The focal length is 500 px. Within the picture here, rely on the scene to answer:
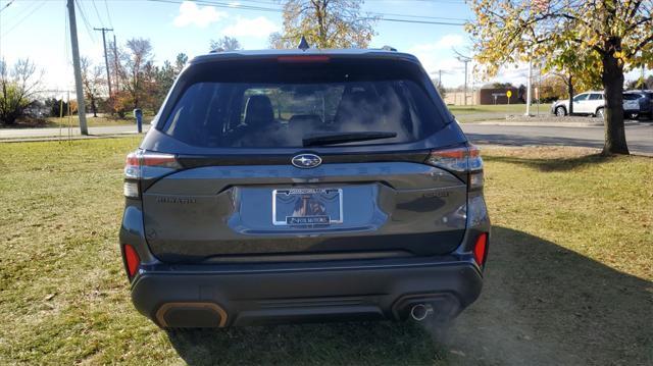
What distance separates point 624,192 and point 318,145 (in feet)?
21.7

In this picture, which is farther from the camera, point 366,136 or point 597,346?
point 597,346

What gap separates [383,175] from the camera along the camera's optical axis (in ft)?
7.88

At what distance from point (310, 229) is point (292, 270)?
21 cm

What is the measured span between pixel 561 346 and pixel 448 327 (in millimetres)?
695

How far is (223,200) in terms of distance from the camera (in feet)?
7.83

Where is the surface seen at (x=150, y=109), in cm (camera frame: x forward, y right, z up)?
(5503, -1932, 806)

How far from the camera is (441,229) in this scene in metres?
2.49

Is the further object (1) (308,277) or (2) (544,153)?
(2) (544,153)

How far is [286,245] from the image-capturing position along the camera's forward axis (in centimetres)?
240

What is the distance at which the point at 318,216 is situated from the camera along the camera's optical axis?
7.92 feet

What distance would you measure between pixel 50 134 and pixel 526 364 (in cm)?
2996

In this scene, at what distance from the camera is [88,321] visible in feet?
11.6

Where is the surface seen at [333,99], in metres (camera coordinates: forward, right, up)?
(2.63, 0.03, 0.44)

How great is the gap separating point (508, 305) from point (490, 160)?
27.9 ft

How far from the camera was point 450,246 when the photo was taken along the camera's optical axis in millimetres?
2521

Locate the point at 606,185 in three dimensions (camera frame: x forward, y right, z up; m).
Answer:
(7.92, 4.42, -0.03)

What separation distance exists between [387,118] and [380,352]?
1455 millimetres

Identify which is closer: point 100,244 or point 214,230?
point 214,230

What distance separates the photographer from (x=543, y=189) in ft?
25.9

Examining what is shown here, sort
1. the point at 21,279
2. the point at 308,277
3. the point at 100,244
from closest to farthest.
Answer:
the point at 308,277 < the point at 21,279 < the point at 100,244

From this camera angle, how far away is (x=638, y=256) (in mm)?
4680

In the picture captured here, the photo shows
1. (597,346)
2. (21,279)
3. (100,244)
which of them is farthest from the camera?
(100,244)
